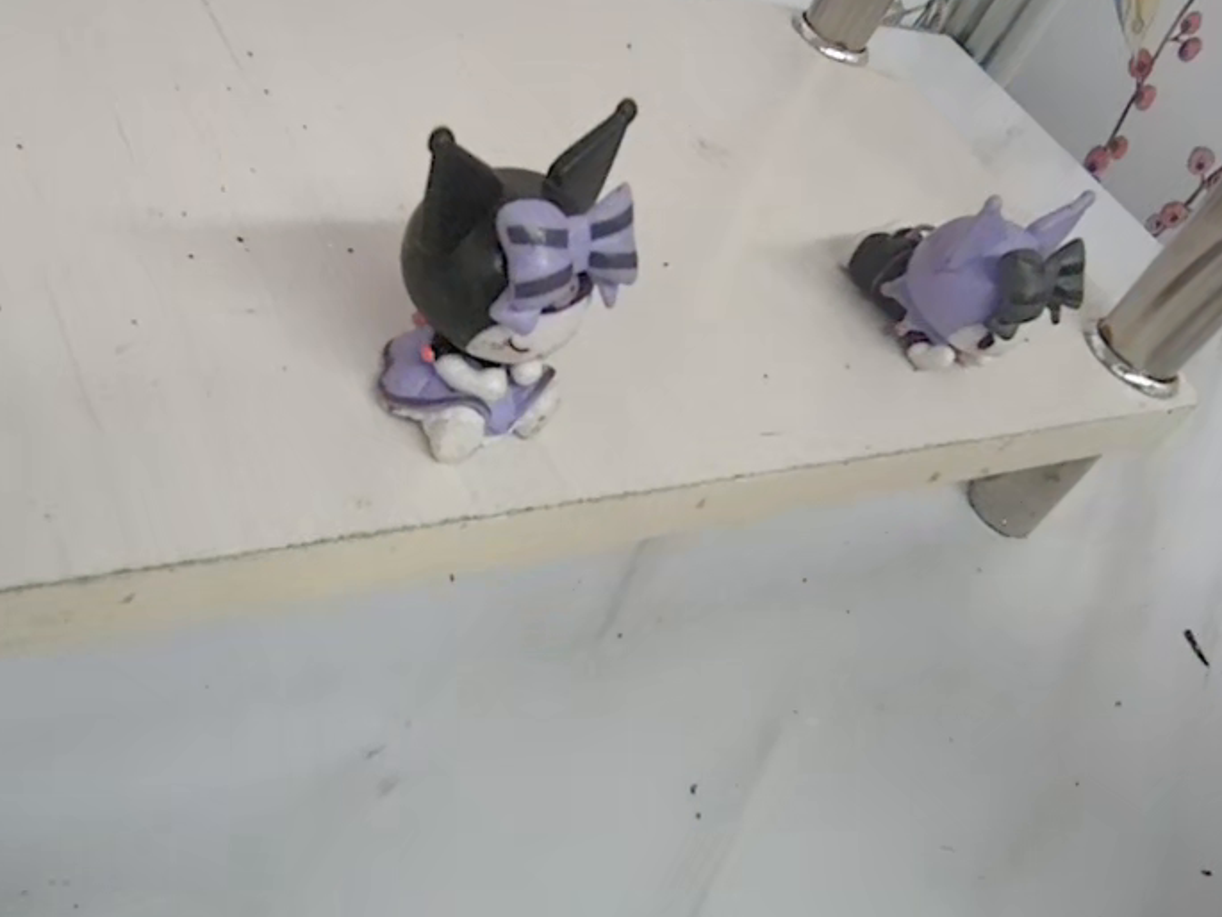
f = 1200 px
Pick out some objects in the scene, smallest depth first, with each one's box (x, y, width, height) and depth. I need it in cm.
purple black figurine: [376, 98, 263, 364]; 19.8 cm
purple black figurine: [847, 187, 248, 184]; 29.5 cm

